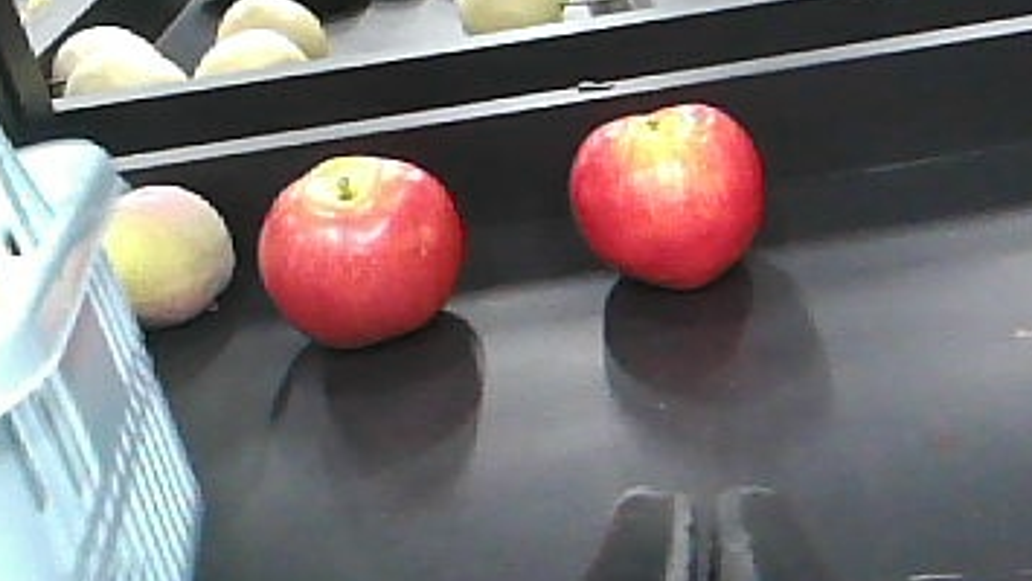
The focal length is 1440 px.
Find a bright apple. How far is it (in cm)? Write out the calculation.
Position in the image: (361, 254)
Edges: (270, 295), (452, 204)
Apparent size = sqrt((452 - 270)^2 + (295 - 204)^2) = 203 px
Real size: about 9.8 cm
Depth = focal length * real size / apparent size = 1440 * 9.8 / 203 = 69.5 cm
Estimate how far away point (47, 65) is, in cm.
105.9
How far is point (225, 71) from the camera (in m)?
0.97
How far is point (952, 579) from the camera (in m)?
0.52
